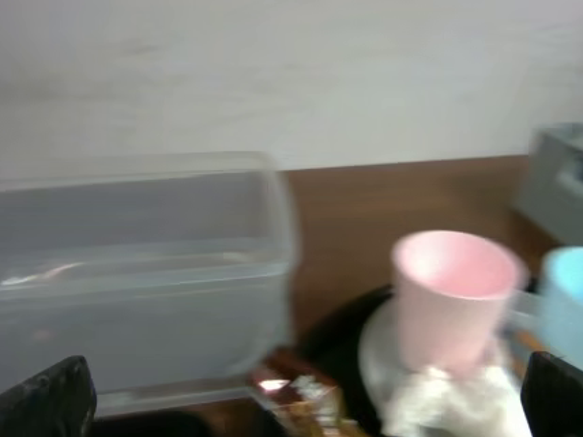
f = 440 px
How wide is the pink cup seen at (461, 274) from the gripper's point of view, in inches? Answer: About 2.9 in.
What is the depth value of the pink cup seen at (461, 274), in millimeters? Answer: About 318 mm.
